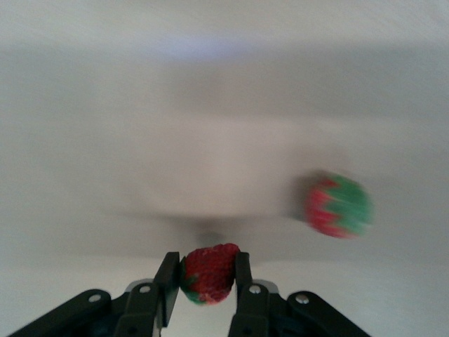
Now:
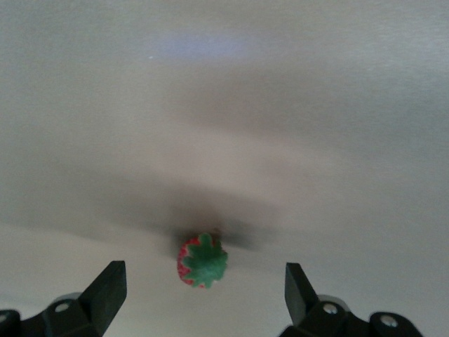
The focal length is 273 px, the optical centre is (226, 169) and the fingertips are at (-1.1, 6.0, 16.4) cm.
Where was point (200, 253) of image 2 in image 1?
[342, 193]
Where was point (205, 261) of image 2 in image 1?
[351, 201]
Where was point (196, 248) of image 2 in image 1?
[335, 188]
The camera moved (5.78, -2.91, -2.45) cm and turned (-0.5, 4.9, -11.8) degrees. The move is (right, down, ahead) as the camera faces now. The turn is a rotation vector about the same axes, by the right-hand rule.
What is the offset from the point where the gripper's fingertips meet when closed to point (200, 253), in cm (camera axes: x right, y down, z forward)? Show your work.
In image 1: (342, 193)
Lens distortion: small
With the camera's turn undone = (342, 193) rotated by (0.5, -4.9, 11.8) degrees = (309, 210)
Parallax in x = 309 − 200 = 109 px
Pixels from centre = 309 − 226 = 83 px
Depth = (focal length × move right − pixels from centre × move ahead) ÷ parallax = (273 × 5.78 − 83 × (-2.45)) ÷ 109 = (1577.94 − (-203.35)) ÷ 109 = 1781.29 ÷ 109 = 16.3 cm
Right of the camera = (x − centre x) × depth ÷ focal length = (200 − 226) × 16.3 ÷ 273 = -1.6 cm
Down from the camera = (y − centre y) × depth ÷ focal length = (253 − 169) × 16.3 ÷ 273 = 5.0 cm
From the fingertips = (right, down, depth) − fingertips = (-1.6, 5.0, 16.3) − (-1.1, 6.0, 16.4) = (-0.5, -1.0, -0.1) cm
Between the fingers? yes
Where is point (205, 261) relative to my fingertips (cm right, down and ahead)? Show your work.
In image 1: (351, 201)
Lens distortion: small
With the camera's turn undone = (351, 201) rotated by (0.5, -4.9, 11.8) degrees = (315, 219)
Parallax in x = 315 − 205 = 110 px
Pixels from centre = 315 − 226 = 89 px
Depth = (focal length × move right − pixels from centre × move ahead) ÷ parallax = (273 × 5.78 − 89 × (-2.45)) ÷ 110 = (1577.94 − (-218.05)) ÷ 110 = 1795.99 ÷ 110 = 16.3 cm
Right of the camera = (x − centre x) × depth ÷ focal length = (205 − 226) × 16.3 ÷ 273 = -1.3 cm
Down from the camera = (y − centre y) × depth ÷ focal length = (261 − 169) × 16.3 ÷ 273 = 5.5 cm
From the fingertips = (right, down, depth) − fingertips = (-1.3, 5.5, 16.3) − (-1.1, 6.0, 16.4) = (-0.2, -0.5, -0.1) cm
Between the fingers? yes
